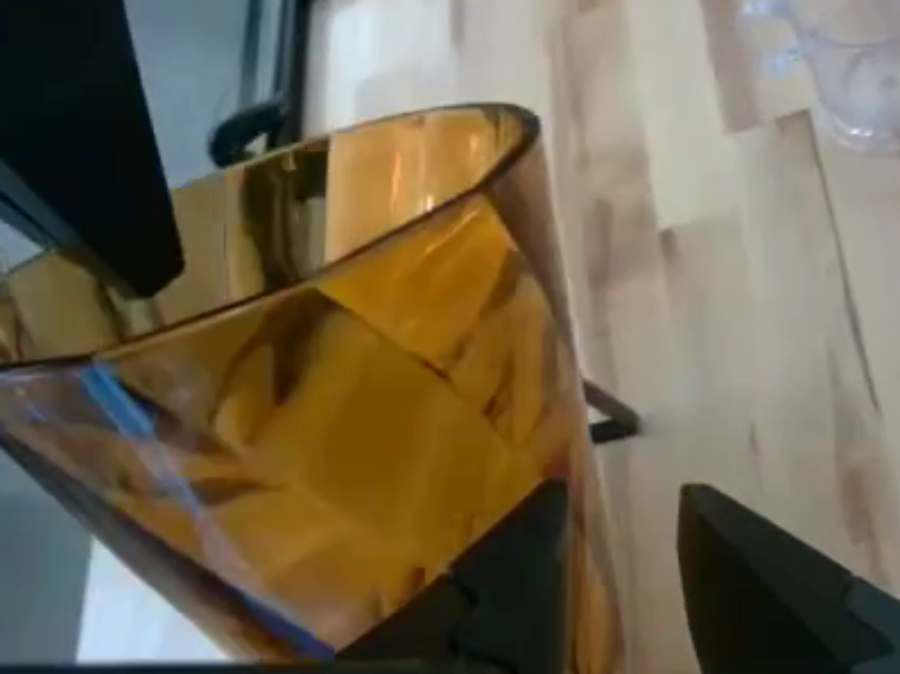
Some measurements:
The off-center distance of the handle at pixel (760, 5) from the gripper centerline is 98 millimetres to the right.
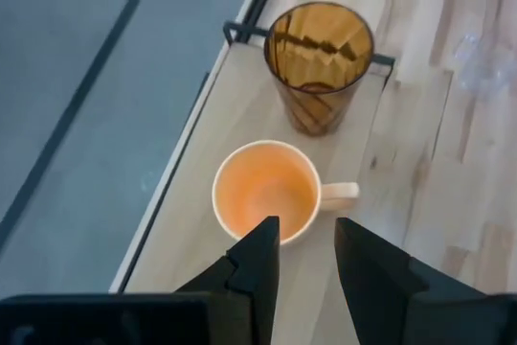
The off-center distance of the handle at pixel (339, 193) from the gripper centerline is 39 millimetres to the right.
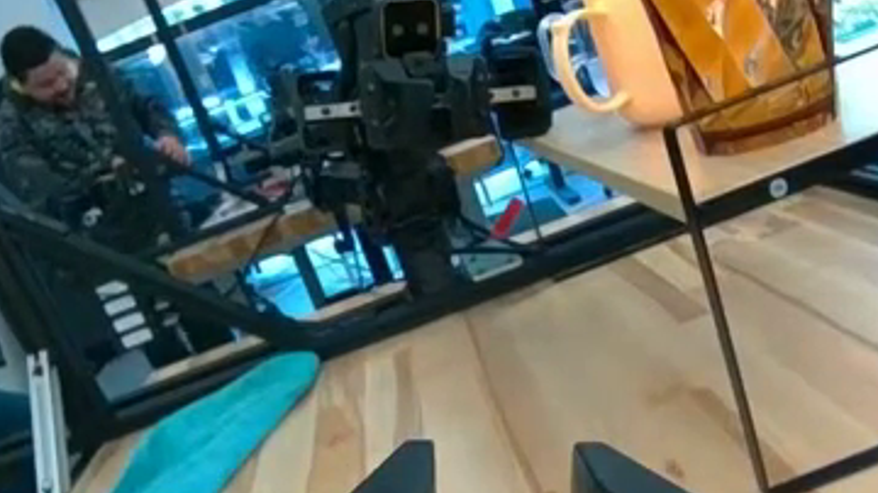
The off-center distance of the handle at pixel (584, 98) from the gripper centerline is 67 millimetres to the right.
